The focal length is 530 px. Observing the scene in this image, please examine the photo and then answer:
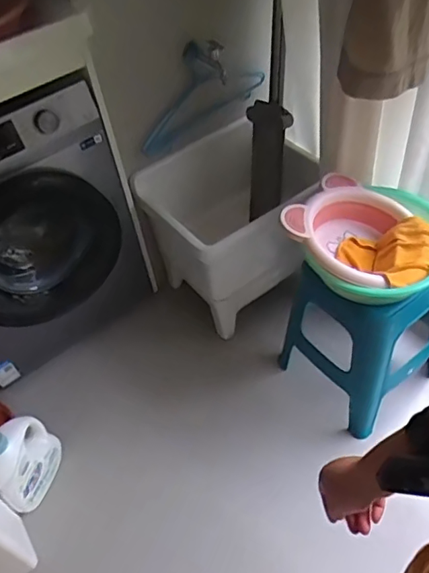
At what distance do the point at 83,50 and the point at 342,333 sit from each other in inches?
36.50

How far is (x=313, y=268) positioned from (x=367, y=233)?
0.26 meters

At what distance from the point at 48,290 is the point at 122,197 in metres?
0.34

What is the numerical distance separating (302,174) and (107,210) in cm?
60.5

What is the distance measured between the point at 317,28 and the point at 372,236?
0.54 metres

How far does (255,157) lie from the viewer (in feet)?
5.43

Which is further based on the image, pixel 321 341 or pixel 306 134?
pixel 306 134

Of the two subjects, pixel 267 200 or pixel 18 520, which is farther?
pixel 267 200

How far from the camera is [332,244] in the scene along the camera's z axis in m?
1.32

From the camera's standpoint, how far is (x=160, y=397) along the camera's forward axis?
70.30 inches

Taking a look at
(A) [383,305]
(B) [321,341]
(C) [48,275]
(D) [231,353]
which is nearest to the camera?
(A) [383,305]

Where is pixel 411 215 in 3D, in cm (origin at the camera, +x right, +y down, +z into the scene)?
(48.8, -17.5, 130.2)

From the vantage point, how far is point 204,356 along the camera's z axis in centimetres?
172.4

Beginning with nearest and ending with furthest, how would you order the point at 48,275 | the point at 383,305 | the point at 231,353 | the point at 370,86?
1. the point at 370,86
2. the point at 383,305
3. the point at 48,275
4. the point at 231,353

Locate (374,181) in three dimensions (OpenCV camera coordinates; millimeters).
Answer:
(508, -332, 1673)

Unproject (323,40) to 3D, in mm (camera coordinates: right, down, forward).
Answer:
(267, -603, 1288)

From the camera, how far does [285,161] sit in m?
1.63

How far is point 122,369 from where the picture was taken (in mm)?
1770

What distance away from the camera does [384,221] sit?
52.81 inches

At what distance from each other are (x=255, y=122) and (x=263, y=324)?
0.62 m

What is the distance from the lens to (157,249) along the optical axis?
67.47 inches

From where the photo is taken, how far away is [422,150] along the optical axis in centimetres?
137.0

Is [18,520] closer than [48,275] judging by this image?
Yes
